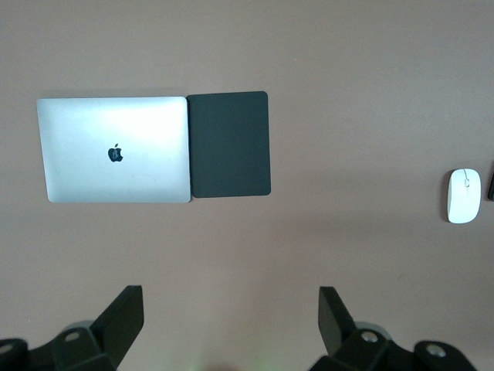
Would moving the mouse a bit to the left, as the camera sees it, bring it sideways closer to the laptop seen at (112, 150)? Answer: Yes.
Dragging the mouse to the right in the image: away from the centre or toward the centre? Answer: Away from the centre.
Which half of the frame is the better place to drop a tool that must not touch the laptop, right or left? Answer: Right.
